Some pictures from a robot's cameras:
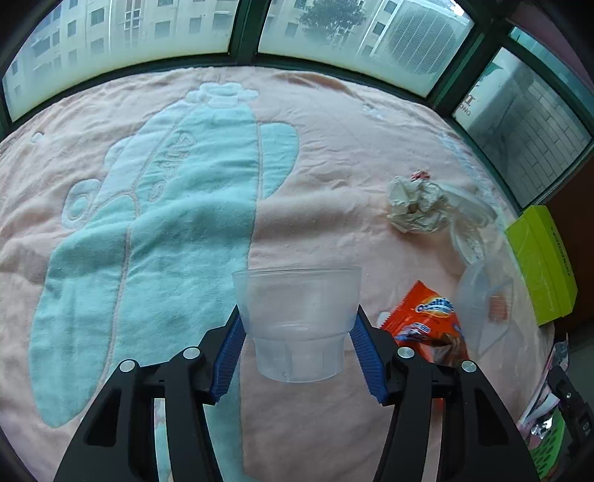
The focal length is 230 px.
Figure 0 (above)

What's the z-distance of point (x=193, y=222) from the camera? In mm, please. About 145 mm
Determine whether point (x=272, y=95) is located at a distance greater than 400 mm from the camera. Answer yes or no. No
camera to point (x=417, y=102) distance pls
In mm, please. About 497 mm
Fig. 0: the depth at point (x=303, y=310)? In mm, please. About 92 mm
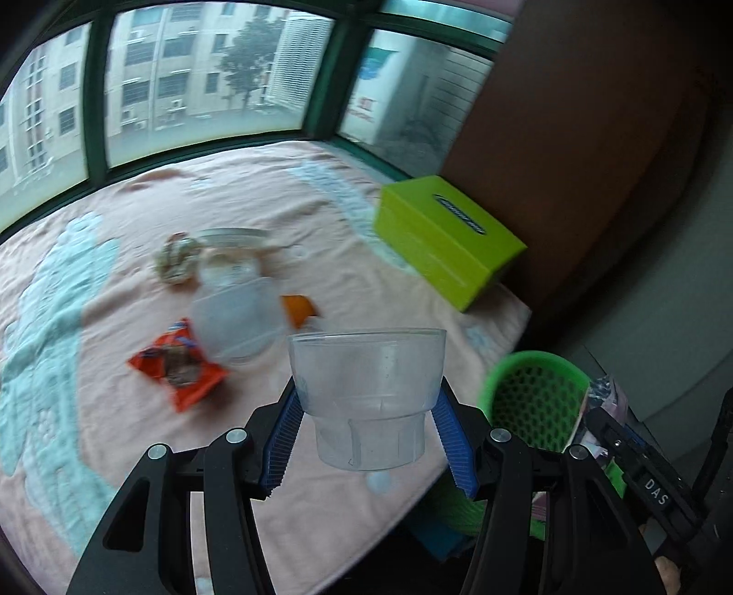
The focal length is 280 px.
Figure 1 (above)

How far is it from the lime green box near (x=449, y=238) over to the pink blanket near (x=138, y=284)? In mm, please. About 401 mm
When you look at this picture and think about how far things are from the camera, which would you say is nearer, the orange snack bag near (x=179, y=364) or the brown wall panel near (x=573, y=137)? The orange snack bag
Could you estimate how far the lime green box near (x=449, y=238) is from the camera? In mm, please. About 348 mm
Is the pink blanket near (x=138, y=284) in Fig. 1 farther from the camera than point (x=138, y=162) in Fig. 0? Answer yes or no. Yes
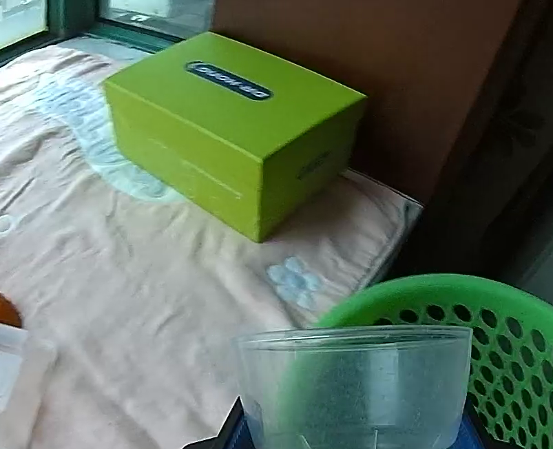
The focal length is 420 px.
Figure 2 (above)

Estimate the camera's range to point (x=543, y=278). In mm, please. About 600 mm
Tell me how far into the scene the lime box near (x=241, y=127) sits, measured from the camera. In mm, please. About 311 mm
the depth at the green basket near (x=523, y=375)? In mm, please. About 299 mm
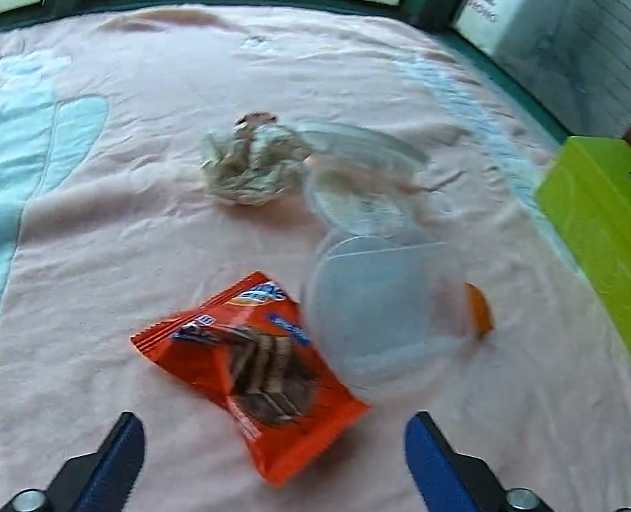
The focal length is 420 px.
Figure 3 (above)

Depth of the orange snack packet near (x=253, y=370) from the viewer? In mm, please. About 167 mm
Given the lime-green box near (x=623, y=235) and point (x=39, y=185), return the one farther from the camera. The lime-green box near (x=623, y=235)
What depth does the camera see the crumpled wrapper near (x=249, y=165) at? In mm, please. About 243 mm
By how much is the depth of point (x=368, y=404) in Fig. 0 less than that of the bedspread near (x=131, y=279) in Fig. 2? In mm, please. 186 mm
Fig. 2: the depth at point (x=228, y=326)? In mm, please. About 286 mm
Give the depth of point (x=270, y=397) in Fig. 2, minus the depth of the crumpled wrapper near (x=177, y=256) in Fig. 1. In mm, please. -168 mm
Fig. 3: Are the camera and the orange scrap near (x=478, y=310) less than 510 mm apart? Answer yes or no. Yes
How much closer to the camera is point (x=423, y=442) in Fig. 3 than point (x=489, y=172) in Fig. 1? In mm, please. 301 mm
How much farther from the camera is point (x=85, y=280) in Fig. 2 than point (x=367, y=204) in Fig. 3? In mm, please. 50 mm
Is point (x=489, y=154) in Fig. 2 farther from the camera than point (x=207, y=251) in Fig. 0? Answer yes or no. Yes
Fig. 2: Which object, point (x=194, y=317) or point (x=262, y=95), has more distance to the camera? Point (x=262, y=95)
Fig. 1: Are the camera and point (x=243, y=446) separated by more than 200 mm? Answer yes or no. No
